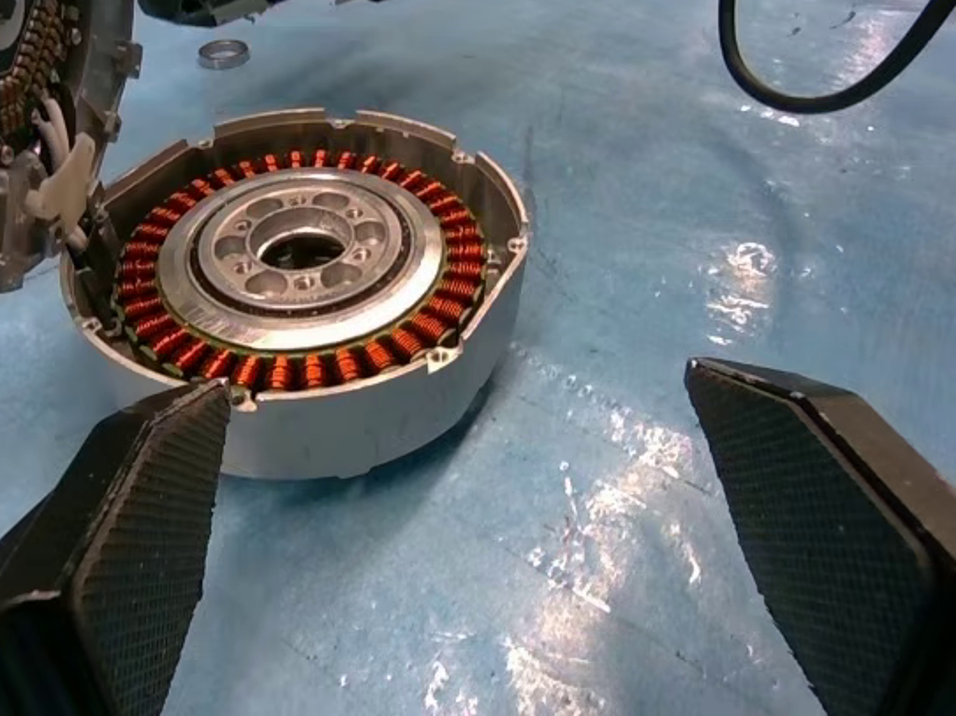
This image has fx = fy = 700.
the round metal housing located at (296, 275) breadth = 9.1 centimetres.
